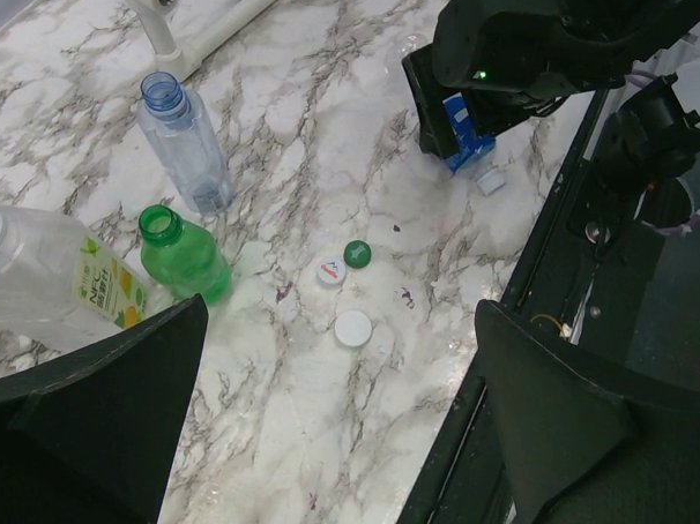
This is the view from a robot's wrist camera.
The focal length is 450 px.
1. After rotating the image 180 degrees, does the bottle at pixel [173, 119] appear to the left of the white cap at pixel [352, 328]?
no
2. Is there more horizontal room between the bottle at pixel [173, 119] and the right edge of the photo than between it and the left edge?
yes
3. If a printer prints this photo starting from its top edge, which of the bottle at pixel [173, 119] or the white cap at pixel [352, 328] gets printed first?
the bottle
